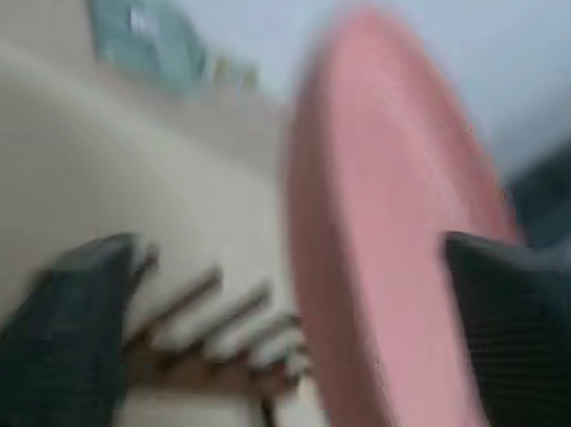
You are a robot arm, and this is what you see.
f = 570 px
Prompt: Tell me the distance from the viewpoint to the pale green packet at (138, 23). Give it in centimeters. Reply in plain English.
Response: Roughly 54.2cm from the viewpoint.

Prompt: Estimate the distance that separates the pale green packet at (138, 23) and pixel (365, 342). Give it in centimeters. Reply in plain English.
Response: Estimated: 50.2cm.

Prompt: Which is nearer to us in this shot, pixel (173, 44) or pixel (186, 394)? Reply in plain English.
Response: Pixel (186, 394) sits closer.

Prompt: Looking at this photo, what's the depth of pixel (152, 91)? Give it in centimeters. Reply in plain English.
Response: About 53.1cm from the camera.

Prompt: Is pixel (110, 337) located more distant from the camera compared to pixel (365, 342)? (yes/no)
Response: No.

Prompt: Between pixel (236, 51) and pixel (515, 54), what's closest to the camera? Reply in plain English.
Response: Pixel (236, 51), I think.

